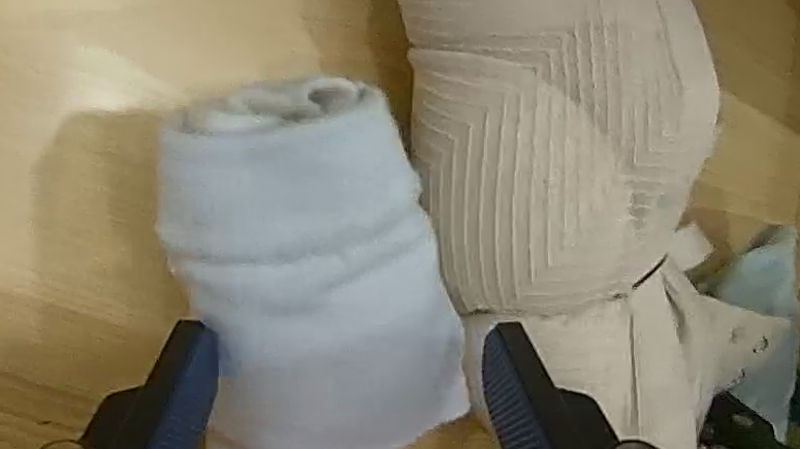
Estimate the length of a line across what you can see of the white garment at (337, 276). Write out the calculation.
Actual size ≈ 5.1 cm
Edges: (191, 307), (437, 256)
Size in pixels = √((437 − 191)² + (307 − 256)²) = 251 px
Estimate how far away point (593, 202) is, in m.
0.132
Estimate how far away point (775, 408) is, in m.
0.179
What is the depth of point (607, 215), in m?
0.133
